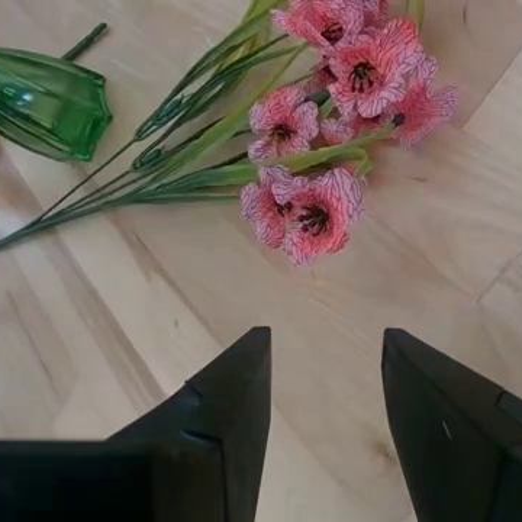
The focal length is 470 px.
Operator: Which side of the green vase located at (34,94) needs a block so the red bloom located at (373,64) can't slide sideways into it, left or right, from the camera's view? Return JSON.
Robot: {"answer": "right"}
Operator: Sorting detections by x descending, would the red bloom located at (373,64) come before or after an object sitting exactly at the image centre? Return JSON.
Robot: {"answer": "before"}
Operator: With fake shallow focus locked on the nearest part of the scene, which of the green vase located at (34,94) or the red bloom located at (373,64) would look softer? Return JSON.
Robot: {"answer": "the green vase"}
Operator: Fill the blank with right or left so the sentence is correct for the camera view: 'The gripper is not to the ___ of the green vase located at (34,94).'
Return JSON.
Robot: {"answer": "left"}
